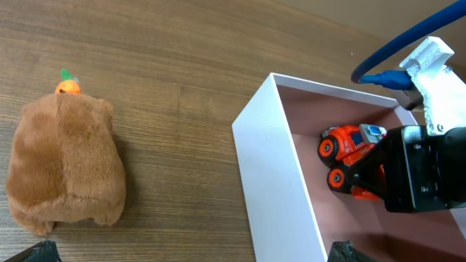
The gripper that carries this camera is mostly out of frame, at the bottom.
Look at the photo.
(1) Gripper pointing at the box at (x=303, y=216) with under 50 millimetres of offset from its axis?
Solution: nope
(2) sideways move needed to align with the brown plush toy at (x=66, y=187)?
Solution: 81 millimetres left
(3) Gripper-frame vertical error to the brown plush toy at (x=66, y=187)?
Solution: 24 millimetres down
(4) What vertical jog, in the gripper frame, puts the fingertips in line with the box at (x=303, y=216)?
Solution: 59 millimetres down
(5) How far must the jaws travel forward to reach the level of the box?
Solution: 95 millimetres
